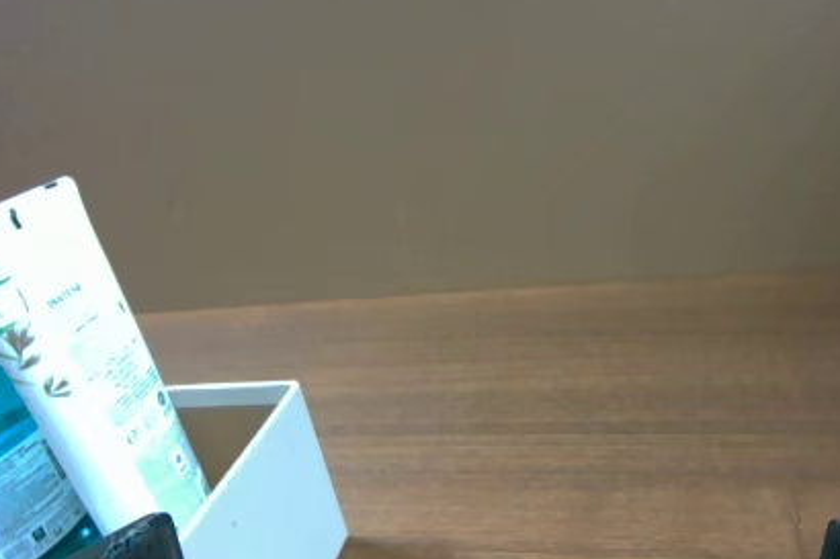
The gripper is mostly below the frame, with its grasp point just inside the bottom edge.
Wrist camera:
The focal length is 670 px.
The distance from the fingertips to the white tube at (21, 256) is 25.3cm.
